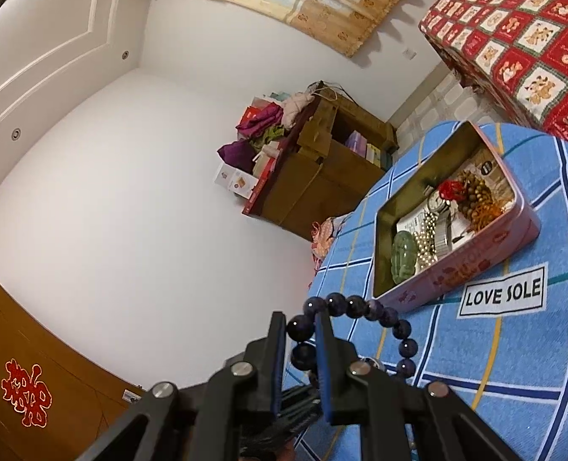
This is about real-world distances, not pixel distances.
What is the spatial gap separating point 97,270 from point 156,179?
670 mm

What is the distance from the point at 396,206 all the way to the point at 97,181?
5.405 feet

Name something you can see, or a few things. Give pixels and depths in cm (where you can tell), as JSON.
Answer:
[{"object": "dark purple bead bracelet", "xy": [371, 310]}, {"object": "red patterned bedspread", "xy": [548, 43]}, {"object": "open pink tin box", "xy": [463, 266], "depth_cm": 18.2}]

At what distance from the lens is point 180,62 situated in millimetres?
1990

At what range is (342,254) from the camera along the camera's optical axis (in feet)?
1.633

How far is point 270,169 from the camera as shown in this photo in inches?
54.15

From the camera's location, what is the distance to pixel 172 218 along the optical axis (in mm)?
1390

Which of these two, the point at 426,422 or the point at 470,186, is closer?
the point at 426,422

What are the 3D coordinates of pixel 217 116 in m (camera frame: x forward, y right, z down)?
(1.982, -0.559, -0.972)

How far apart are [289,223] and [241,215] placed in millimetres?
303

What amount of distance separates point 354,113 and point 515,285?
1.944 meters

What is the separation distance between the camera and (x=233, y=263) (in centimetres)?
142.4

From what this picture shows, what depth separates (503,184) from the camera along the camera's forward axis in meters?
0.183

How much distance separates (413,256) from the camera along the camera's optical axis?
271 mm

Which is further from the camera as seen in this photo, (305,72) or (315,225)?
(305,72)

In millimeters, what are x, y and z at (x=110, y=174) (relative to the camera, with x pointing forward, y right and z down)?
(1343, -1100, -379)

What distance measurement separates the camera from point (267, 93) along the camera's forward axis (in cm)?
210.9

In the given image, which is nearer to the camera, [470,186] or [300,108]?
[470,186]
